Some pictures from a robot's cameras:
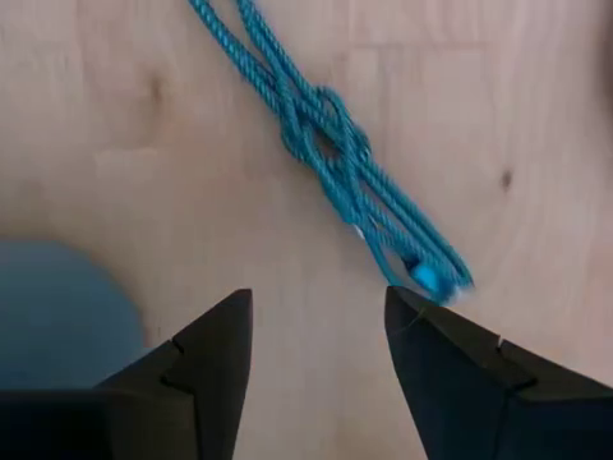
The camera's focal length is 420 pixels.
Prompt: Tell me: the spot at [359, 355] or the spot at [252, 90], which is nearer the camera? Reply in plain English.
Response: That's the spot at [252, 90].

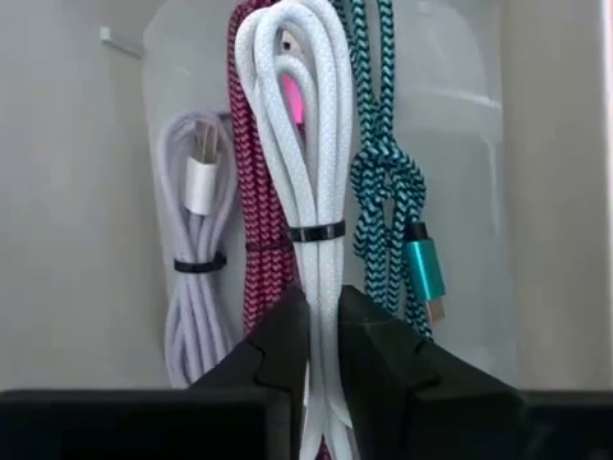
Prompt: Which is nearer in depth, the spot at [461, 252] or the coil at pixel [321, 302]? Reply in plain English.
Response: The coil at pixel [321, 302], it seems.

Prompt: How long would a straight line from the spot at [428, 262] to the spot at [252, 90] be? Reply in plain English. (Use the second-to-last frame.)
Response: About 89 mm.

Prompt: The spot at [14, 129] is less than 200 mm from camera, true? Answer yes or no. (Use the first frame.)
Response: yes

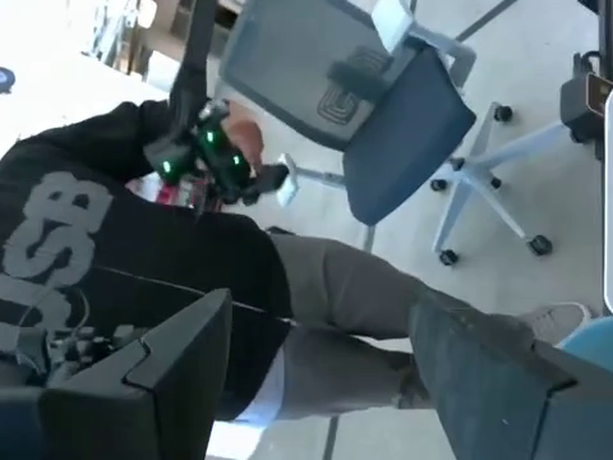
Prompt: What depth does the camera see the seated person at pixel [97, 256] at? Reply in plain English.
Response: 621 mm.

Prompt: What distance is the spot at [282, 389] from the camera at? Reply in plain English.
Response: That's 821 mm.

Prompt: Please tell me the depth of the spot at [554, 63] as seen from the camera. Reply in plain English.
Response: 1675 mm.

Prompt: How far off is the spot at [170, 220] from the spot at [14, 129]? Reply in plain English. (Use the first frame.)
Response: 67 mm

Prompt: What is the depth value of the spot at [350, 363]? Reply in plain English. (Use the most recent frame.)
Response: Somewhere near 945 mm.

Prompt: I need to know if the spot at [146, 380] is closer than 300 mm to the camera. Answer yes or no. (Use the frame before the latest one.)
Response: yes

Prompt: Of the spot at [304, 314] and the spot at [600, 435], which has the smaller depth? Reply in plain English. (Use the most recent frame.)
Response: Going with the spot at [600, 435].

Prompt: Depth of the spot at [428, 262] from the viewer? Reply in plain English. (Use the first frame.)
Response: 153 mm, roughly.

